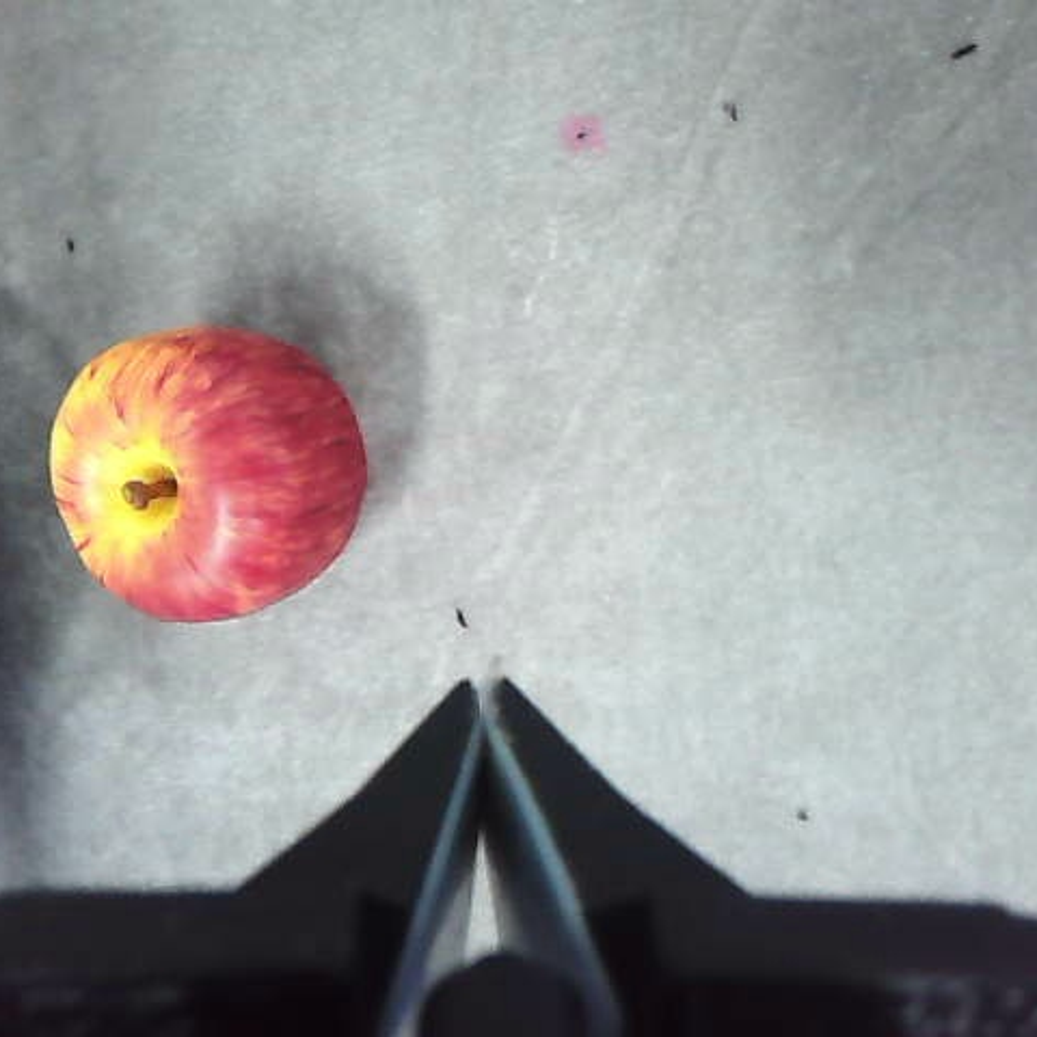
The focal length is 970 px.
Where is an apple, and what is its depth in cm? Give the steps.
Position in the image: (210, 472)
Edges: (60, 511), (360, 431)
Size in pixels = √((360 − 60)² + (511 − 431)²) = 310 px
Real size ≈ 7.6 cm
Distance = focal length × real size / size in pixels = 970 × 7.6 / 310 = 23.8 cm
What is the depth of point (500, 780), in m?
0.108
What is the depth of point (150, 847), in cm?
31.7
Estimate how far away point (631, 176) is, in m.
0.254
